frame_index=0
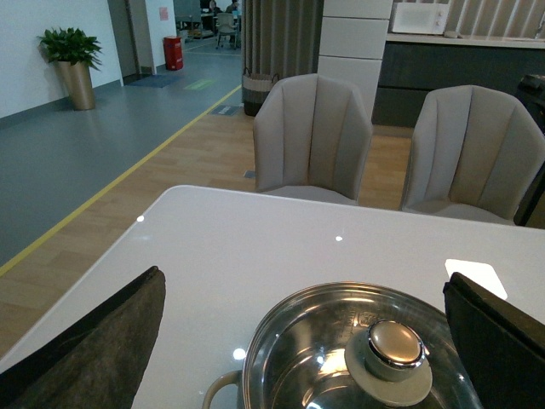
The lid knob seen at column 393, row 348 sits 26.2 centimeters from the camera.
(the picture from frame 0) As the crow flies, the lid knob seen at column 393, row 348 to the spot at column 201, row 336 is 32.4 centimeters.
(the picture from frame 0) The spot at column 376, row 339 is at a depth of 26.8 centimeters.
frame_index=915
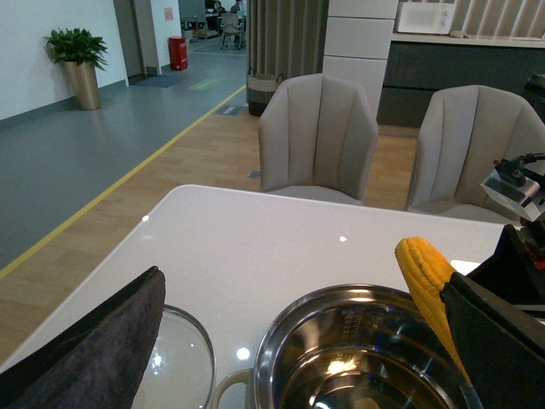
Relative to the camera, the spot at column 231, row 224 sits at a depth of 76.2 centimeters.
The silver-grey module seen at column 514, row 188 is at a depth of 24.3 centimeters.
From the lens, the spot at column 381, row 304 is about 37.6 centimeters away.
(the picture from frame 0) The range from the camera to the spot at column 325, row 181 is 154.0 centimeters.
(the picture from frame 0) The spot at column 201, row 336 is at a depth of 50.4 centimeters.
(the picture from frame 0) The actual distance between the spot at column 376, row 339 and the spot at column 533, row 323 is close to 20.7 centimeters.
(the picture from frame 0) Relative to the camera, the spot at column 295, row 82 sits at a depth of 142.6 centimeters.
